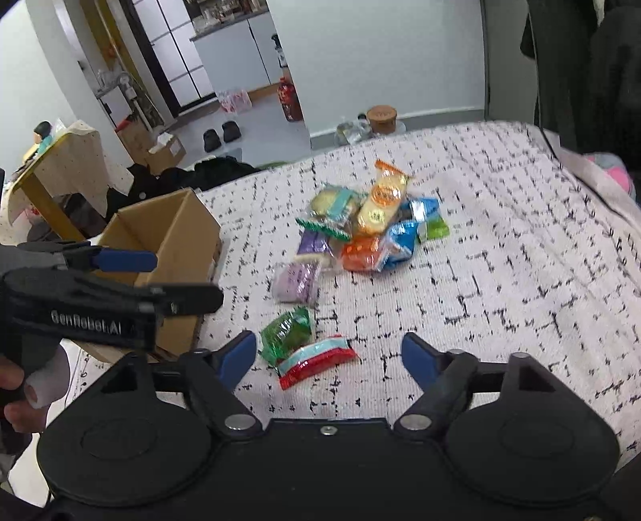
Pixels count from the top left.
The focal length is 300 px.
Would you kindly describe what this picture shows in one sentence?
A black gripper with blue tips faces a pile of colourful wrapped packets on a patterned cloth, with an open cardboard box to the left and a room with white cabinets behind.
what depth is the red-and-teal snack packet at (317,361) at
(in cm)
Approx. 24.6 cm.
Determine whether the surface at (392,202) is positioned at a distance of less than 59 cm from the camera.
Yes.
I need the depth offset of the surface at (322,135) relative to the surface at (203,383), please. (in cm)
Approx. 131.0 cm.
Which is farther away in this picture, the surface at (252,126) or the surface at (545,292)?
The surface at (252,126).
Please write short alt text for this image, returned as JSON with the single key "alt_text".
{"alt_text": "Colourful wrapped packets on a black-and-white patterned cloth, with black gripper parts in the foreground."}
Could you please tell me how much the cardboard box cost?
The photo can't show its price.
